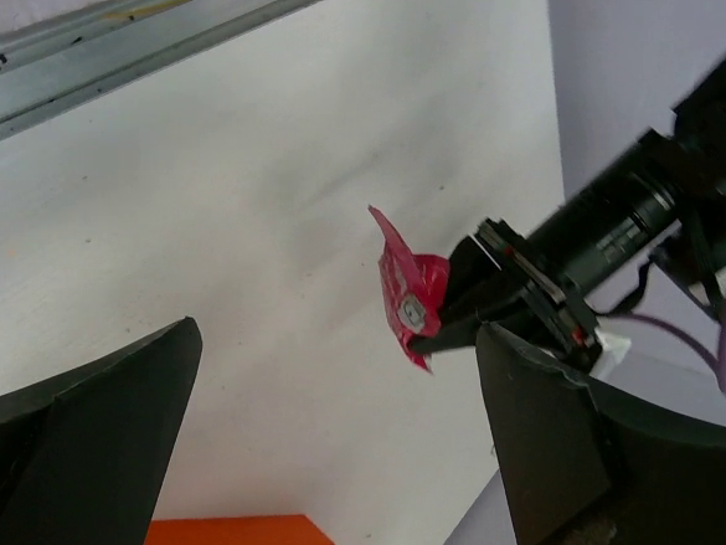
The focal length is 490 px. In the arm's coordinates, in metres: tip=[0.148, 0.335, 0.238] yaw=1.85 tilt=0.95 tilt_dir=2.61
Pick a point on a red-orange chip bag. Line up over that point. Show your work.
Red-orange chip bag: pixel (412, 278)
Where the gripper would land: (95, 229)
Offset right in the picture ≈ 0.132 m
Offset up in the picture ≈ -0.027 m
Picture right, in the arm's axes = (cos(yaw), sin(yaw)) = (cos(1.85), sin(1.85)) = (-0.276, 0.961)
Picture up, in the arm's axes = (-sin(yaw), cos(yaw)) = (-0.961, -0.276)
Move = offset right · picture right + offset up · picture up = 0.132 · (-0.276, 0.961) + (-0.027) · (-0.961, -0.276) = (-0.010, 0.134) m
Goal = tip + move = (0.148, 0.335) + (-0.010, 0.134) = (0.138, 0.469) m
Distance to move = √((-0.010)² + 0.134²) = 0.134 m
Lined up before moving (within 0.02 m)? 0.134 ≥ 0.02, so no
